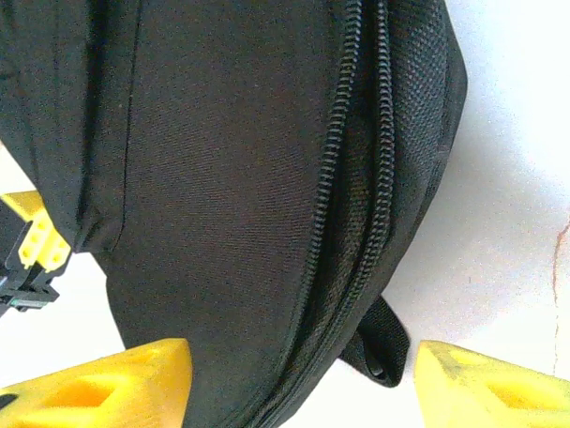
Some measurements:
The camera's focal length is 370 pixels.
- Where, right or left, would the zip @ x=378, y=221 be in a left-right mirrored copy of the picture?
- left
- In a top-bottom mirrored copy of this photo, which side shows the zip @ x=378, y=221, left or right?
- right
